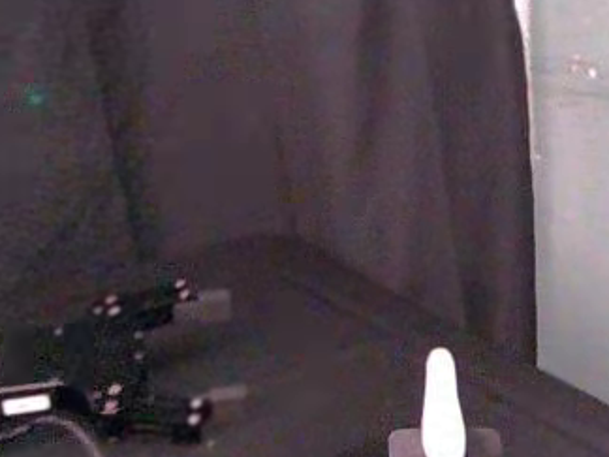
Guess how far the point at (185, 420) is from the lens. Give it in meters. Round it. Maybe 0.40 m.
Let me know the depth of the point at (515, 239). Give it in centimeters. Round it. It's 92 cm away.
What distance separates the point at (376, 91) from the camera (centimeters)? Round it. Roughly 89 cm.
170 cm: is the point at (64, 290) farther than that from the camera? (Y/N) N
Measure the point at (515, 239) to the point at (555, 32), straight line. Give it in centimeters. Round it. It comes to 26 cm.
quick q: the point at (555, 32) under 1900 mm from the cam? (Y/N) Y
